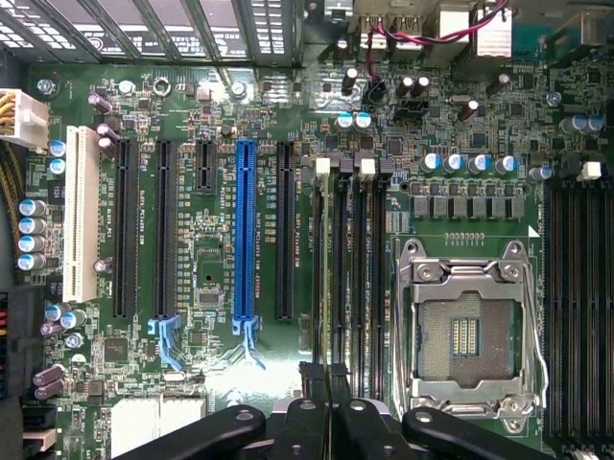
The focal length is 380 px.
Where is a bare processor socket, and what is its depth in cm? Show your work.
Pixel: (463, 336)
Endpoints: (394, 333), (536, 337)
Apparent size = √((536 − 394)² + (337 − 333)²) = 142 px
Real size ≈ 7.7 cm
Depth = focal length × real size / apparent size = 380 × 7.7 / 142 = 20.6 cm
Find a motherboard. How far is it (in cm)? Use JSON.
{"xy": [211, 383], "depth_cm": 19.7}
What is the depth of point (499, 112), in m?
0.205
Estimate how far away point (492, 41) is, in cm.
17.6
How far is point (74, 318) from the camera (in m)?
0.189
